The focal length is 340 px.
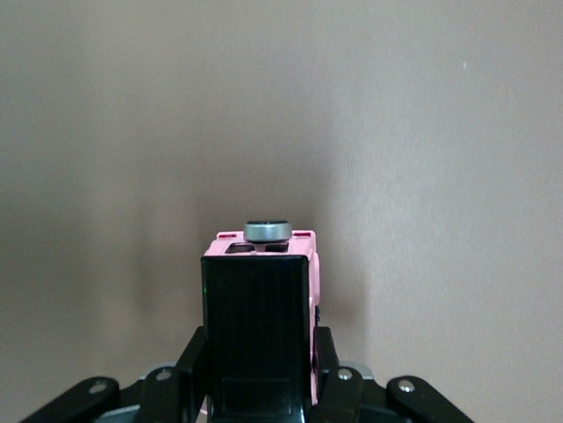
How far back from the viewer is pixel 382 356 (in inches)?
6.75

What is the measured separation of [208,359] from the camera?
0.136 meters

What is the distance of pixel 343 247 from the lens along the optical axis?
0.560 ft

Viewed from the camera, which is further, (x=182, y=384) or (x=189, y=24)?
(x=189, y=24)

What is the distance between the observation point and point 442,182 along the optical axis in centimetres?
16.5

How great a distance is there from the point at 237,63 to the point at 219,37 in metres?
0.016

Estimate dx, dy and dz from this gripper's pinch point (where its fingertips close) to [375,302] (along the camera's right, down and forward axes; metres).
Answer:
(0.056, -0.019, 0.006)

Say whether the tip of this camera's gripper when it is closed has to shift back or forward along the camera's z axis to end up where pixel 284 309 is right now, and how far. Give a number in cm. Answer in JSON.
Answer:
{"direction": "back", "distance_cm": 4.2}

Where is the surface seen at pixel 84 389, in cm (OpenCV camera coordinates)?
(-6.3, 5.4, 10.6)

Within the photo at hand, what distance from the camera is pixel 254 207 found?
173 mm

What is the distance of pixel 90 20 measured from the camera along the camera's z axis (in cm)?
17.6

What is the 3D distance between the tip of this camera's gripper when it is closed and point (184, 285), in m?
0.051

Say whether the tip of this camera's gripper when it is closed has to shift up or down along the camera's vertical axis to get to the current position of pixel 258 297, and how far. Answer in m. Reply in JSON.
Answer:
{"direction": "up", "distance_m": 0.033}

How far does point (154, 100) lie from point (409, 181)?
0.136 m

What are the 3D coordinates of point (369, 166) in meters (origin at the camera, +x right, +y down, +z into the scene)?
(0.042, -0.024, 0.167)

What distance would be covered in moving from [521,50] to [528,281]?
109mm

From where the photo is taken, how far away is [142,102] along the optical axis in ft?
0.577

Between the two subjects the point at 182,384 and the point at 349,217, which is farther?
the point at 349,217

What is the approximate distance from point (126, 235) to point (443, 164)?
0.166m

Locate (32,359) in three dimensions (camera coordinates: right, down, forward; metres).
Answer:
(-0.141, 0.080, 0.189)

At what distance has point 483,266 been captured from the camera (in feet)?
0.541

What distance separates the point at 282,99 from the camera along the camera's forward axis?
17.0cm

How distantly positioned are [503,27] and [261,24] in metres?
0.115

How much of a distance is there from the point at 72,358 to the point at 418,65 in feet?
0.778
